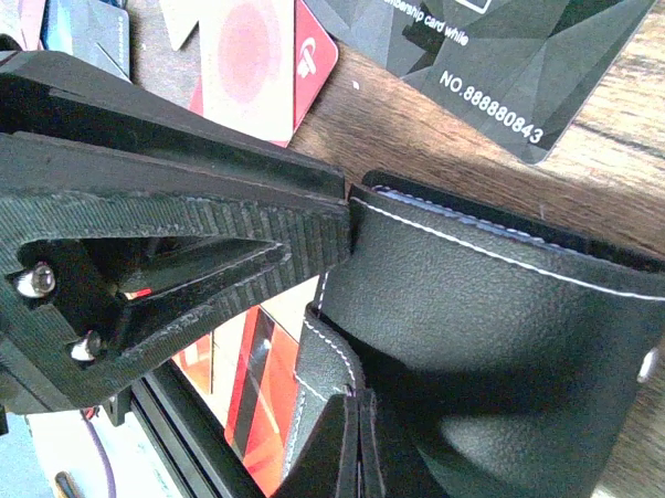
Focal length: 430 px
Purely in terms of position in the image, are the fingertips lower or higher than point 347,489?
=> higher
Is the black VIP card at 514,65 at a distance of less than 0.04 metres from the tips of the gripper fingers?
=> nope
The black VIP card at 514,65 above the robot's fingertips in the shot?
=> yep
